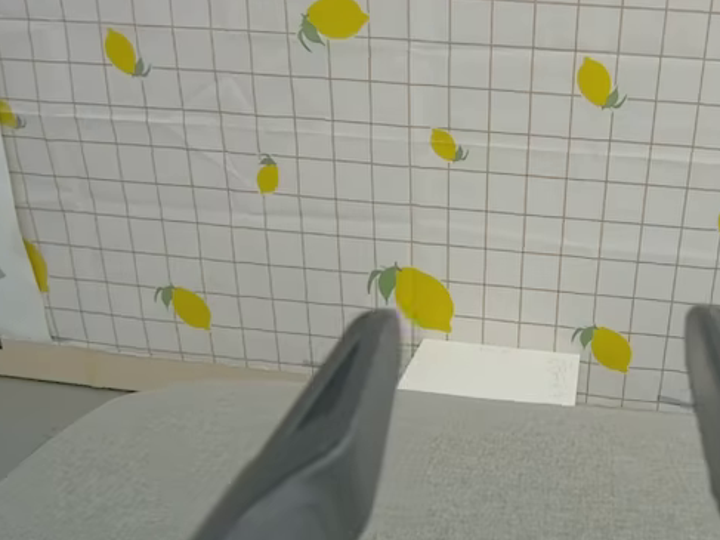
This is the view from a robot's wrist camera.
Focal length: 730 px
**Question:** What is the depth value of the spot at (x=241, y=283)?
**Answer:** 1.032 m

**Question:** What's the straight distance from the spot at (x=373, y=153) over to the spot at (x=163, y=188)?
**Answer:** 0.290 m

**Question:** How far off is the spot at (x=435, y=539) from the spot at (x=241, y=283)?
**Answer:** 0.732 m

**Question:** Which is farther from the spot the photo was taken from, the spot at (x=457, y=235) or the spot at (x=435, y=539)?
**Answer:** the spot at (x=457, y=235)

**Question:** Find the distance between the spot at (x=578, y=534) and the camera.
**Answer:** 0.324 m

